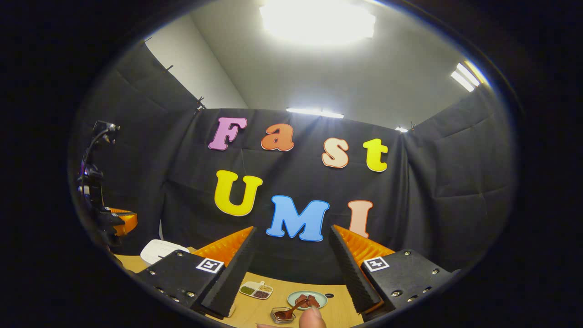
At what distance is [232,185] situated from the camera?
0.89 meters

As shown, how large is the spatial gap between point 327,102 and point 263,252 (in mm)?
2804

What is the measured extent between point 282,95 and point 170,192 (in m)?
2.62

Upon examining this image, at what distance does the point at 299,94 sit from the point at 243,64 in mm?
1220

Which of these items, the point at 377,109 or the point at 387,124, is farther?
the point at 387,124

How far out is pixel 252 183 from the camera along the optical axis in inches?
35.31

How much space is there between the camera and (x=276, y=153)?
37.70 inches

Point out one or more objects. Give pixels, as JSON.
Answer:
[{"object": "rice cooker", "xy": [160, 249]}, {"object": "small glass dish", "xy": [281, 315]}]

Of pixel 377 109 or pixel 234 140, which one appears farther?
pixel 377 109

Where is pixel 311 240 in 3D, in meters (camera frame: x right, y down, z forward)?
(0.114, 0.506, 0.776)

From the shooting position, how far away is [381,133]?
992 mm

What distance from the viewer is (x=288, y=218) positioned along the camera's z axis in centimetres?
83.1

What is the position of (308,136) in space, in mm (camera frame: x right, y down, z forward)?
(109, -239, 1000)

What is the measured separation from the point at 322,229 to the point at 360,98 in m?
2.49

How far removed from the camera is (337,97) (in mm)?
2296

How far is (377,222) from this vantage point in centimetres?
75.6

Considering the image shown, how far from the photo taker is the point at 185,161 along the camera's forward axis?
90.9 cm

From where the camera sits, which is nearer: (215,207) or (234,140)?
(215,207)
